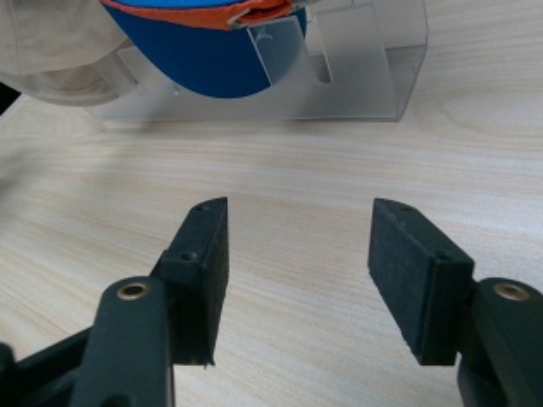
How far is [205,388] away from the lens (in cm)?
16.0

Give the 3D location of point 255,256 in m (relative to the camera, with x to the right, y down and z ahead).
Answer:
(-0.008, 0.027, 0.190)

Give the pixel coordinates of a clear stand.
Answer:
(361, 78)

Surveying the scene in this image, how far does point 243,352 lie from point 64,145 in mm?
312

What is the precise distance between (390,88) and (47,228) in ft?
0.887

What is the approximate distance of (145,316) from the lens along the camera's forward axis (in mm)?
61

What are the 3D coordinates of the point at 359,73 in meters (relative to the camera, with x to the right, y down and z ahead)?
(0.043, -0.064, 0.184)

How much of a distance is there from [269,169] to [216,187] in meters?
0.037

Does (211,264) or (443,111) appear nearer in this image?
(211,264)

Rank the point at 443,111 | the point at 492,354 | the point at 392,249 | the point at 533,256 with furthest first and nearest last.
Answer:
the point at 443,111, the point at 533,256, the point at 392,249, the point at 492,354

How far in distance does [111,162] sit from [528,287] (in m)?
0.305

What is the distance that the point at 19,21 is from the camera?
0.181 metres

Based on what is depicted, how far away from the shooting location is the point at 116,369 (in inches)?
1.99

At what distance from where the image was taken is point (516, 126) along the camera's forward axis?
0.557 feet

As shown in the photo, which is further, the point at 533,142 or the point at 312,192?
the point at 312,192

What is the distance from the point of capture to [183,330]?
7.6 centimetres

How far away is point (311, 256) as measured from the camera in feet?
0.579

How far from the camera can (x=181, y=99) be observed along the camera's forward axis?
27.0 cm
